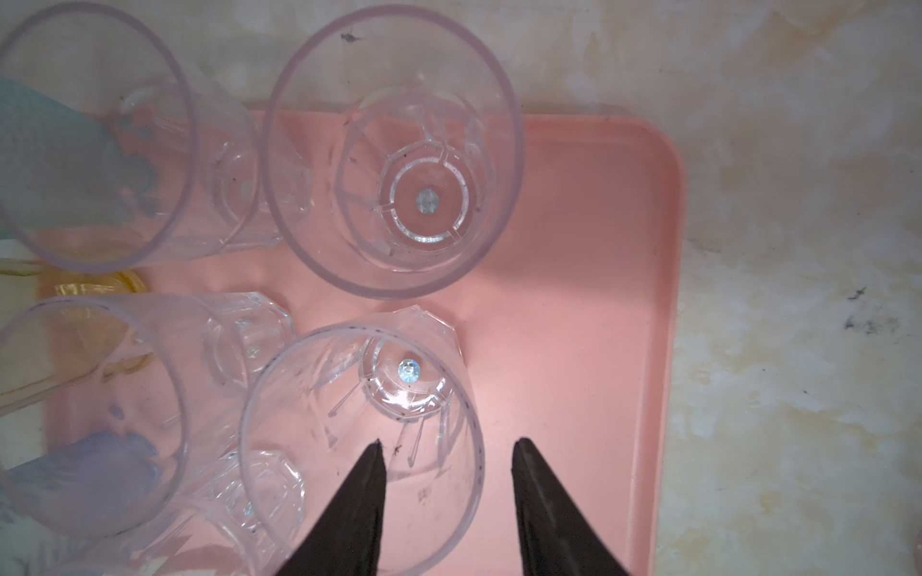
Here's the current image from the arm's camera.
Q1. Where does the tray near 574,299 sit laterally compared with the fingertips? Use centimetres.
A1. Right 7.4 cm

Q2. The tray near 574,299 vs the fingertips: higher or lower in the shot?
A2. Higher

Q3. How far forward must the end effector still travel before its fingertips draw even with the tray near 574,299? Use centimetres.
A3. 9.6 cm

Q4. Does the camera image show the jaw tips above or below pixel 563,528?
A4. Above

